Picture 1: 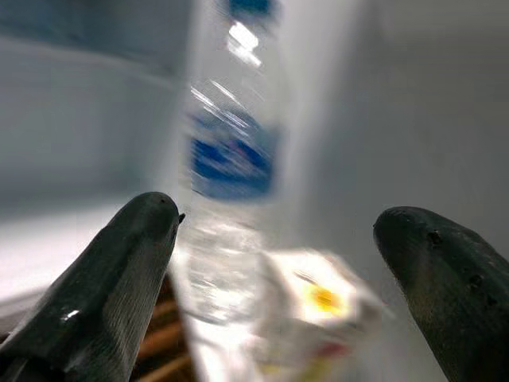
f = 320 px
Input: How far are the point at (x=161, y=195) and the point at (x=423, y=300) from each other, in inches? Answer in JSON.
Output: {"answer_in": 3.0}
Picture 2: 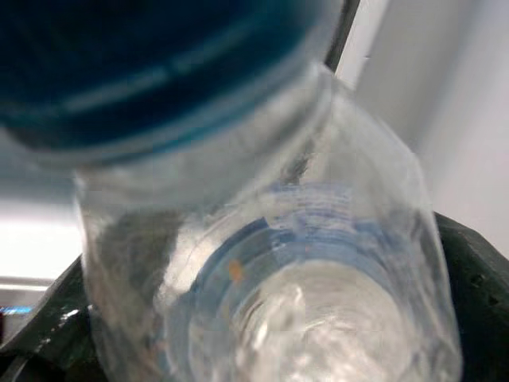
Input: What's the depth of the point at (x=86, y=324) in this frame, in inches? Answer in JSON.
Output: {"answer_in": 2.5}
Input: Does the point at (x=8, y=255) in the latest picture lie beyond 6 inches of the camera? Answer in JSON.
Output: {"answer": true}
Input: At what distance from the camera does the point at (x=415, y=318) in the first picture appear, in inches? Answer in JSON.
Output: {"answer_in": 3.2}
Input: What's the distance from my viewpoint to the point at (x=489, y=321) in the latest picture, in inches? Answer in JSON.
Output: {"answer_in": 2.3}
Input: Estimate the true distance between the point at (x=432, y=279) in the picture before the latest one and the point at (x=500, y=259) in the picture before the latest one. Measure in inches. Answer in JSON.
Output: {"answer_in": 0.6}
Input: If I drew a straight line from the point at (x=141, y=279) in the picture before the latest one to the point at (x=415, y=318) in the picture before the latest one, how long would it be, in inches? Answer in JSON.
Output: {"answer_in": 2.7}
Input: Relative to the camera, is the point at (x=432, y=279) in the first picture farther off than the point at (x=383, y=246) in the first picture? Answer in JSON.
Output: {"answer": false}
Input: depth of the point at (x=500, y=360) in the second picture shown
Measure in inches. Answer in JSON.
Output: {"answer_in": 2.2}
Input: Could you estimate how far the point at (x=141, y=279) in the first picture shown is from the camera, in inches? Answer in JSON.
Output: {"answer_in": 2.7}
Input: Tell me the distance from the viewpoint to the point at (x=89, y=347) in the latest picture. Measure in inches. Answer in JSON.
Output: {"answer_in": 2.5}
